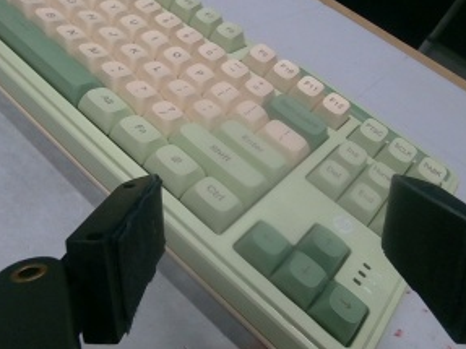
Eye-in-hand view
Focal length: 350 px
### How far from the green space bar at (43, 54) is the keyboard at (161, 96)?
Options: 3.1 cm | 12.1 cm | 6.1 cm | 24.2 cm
6.1 cm

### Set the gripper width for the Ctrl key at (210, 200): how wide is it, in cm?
2.2 cm.

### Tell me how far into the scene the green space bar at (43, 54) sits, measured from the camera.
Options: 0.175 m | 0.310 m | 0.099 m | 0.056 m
0.175 m

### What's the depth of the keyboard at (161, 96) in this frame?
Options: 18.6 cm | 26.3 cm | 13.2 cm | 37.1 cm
18.6 cm

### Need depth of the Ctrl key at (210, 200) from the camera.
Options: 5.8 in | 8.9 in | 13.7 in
5.8 in

